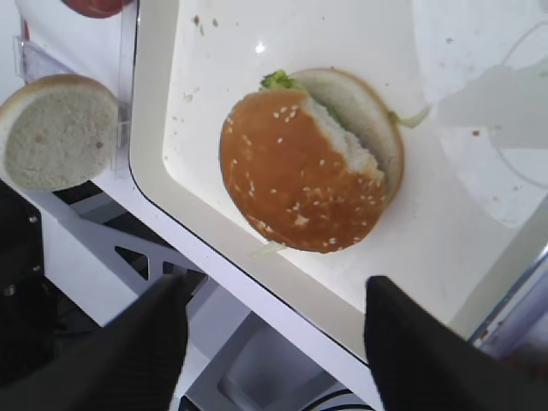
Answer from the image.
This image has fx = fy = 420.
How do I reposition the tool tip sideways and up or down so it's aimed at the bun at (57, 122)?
5.9 inches to the left and 0.5 inches up.

